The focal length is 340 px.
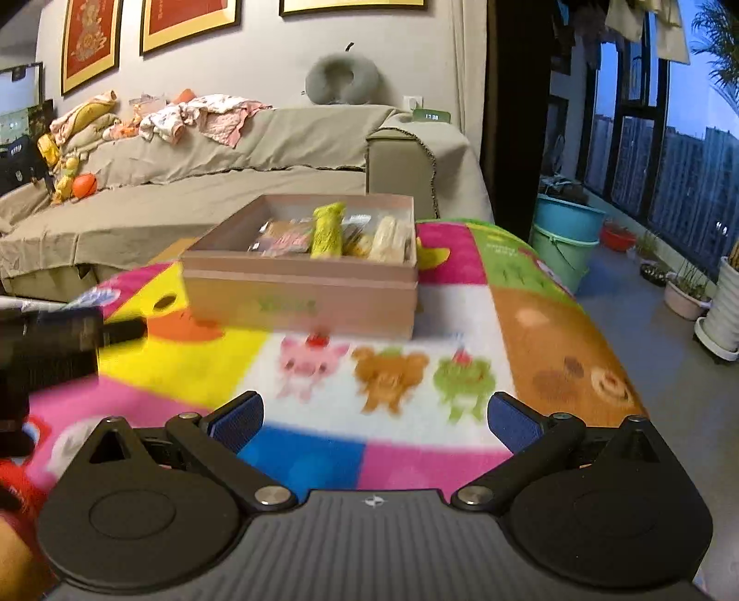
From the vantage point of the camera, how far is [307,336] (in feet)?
0.92

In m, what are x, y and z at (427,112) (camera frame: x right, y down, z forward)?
(0.208, -0.801, 1.204)

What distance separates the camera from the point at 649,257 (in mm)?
1863

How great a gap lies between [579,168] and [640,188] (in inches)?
45.54

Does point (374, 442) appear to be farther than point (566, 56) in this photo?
No

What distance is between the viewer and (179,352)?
255 mm

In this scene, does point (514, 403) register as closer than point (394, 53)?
Yes

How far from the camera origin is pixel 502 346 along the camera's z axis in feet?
0.88

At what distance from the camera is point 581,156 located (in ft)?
10.14

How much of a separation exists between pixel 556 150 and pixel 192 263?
13.306 feet

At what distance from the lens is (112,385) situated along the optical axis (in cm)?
21.4

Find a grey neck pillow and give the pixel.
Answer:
(342, 79)

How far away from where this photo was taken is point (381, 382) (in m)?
0.24

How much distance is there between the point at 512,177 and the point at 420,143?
0.57 meters

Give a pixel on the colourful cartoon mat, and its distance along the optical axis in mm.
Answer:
(416, 416), 211 mm

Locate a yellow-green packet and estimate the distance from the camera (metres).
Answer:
[328, 229], 0.315 metres

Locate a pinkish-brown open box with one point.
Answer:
(300, 301)

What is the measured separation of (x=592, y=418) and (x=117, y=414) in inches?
13.43

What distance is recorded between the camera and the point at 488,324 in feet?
0.96

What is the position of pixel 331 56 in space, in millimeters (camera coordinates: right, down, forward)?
(-196, -1145, 1222)

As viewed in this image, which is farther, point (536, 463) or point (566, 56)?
point (566, 56)

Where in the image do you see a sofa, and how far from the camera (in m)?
[231,185], 1.074 m

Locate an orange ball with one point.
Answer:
[84,185]
